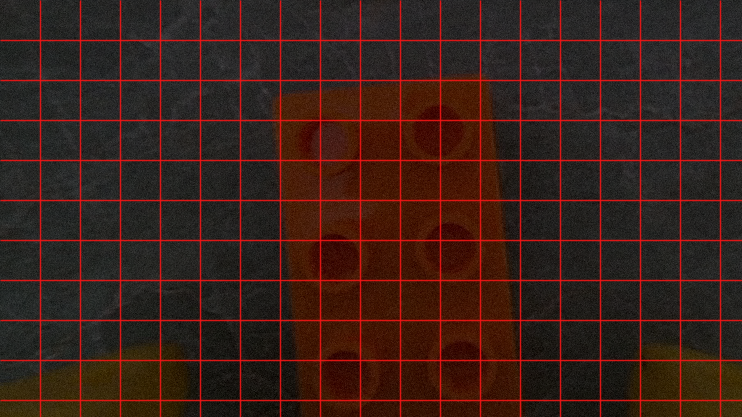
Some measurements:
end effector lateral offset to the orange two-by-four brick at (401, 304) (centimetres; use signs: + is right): -0.1
